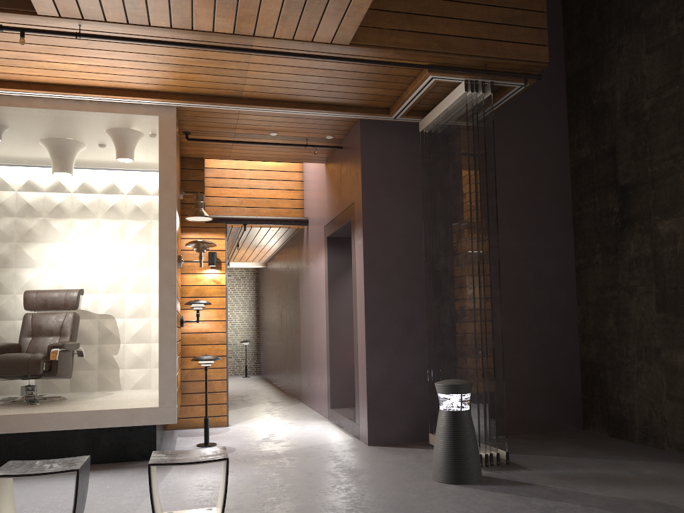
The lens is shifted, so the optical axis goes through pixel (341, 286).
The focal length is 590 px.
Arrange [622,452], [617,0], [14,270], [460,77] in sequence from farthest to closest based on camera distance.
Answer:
[14,270]
[617,0]
[622,452]
[460,77]

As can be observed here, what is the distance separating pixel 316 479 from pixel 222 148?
12.5 ft

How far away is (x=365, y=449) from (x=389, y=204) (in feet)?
7.49

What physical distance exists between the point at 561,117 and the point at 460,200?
7.44ft

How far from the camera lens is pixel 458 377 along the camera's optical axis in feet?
15.6

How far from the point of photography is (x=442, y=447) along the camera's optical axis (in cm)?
411

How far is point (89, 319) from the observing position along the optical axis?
20.9ft

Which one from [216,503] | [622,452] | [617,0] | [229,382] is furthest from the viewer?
[229,382]

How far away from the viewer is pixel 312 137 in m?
6.14

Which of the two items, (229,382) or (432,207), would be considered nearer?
(432,207)

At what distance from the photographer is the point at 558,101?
619cm

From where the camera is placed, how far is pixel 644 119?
202 inches

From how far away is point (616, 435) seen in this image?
217 inches

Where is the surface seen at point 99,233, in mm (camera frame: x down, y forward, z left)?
(-573, 6447, 2646)

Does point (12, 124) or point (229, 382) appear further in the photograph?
point (229, 382)

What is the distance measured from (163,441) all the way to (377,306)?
2508mm

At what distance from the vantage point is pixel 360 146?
5624 mm

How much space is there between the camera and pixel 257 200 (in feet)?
27.4

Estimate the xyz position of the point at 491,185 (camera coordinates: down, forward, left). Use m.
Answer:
(-0.79, 4.66, -1.18)

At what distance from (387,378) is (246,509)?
88.0 inches

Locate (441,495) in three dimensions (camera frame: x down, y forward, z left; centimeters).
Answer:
(134, 376, -63)

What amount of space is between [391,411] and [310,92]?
9.61ft

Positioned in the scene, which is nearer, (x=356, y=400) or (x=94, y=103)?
(x=94, y=103)
